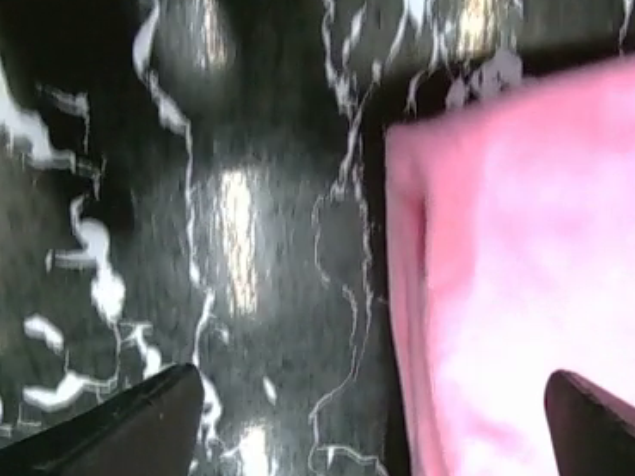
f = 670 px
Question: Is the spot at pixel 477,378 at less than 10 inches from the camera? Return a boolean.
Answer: True

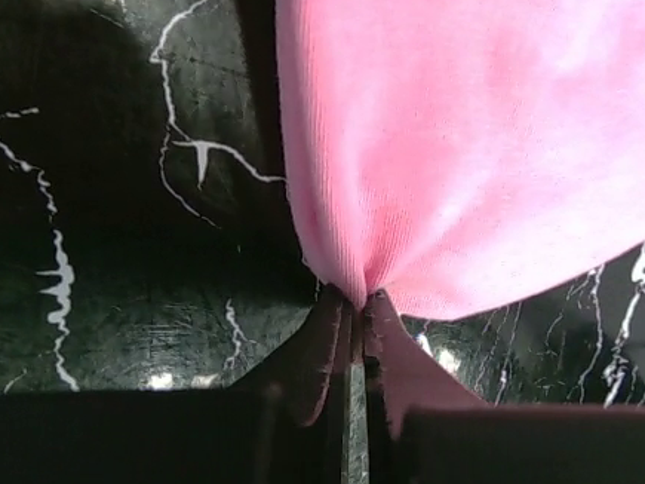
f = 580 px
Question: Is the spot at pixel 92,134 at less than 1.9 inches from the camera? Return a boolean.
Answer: False

